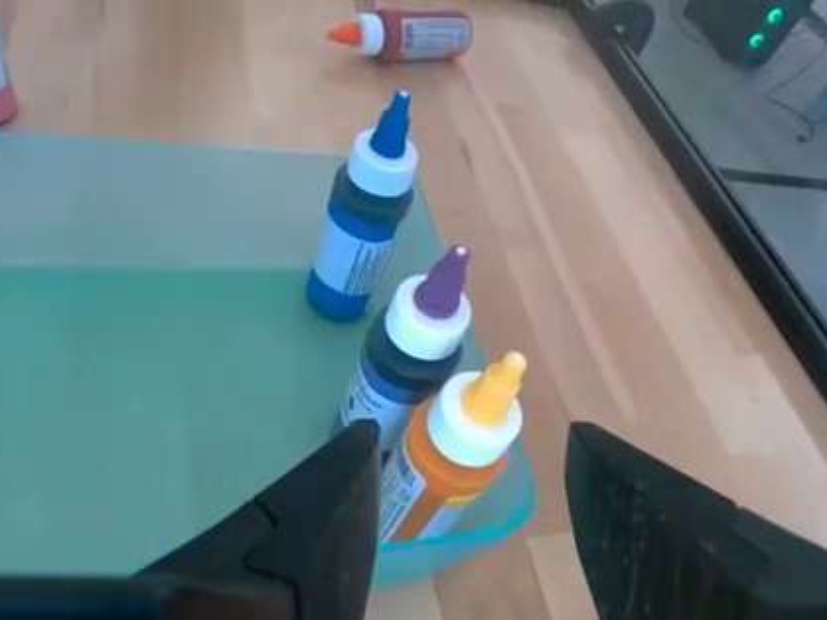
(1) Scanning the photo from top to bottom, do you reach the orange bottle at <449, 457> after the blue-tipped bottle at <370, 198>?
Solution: yes
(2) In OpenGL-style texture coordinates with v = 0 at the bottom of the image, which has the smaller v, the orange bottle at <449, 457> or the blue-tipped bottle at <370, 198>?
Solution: the orange bottle
